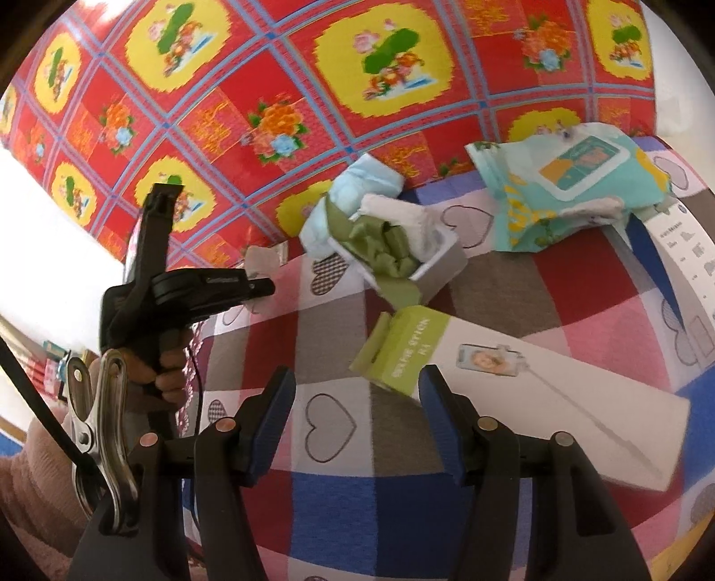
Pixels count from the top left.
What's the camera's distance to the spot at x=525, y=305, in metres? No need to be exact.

It's 0.17 m away.

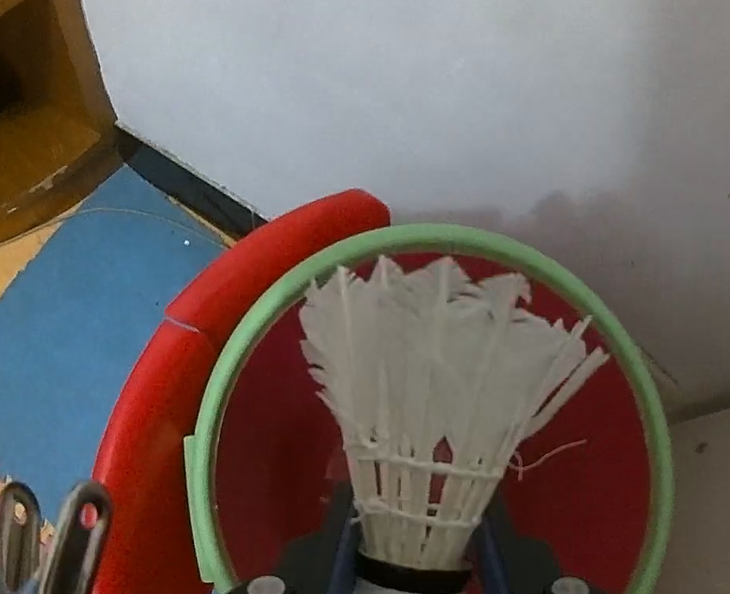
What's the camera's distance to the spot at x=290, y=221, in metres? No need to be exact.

It's 0.25 m away.

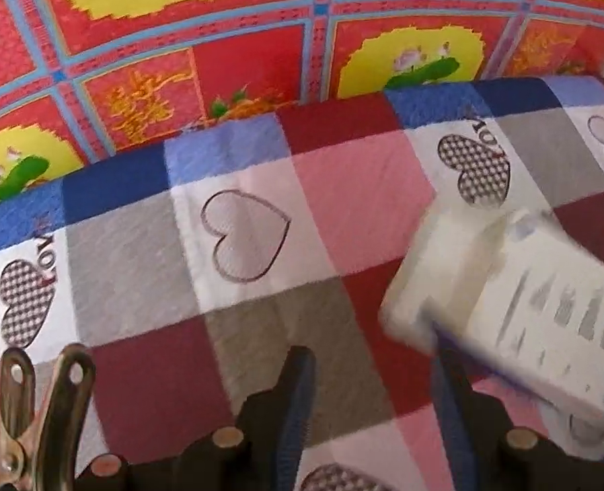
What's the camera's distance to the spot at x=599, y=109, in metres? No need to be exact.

It's 0.27 m away.

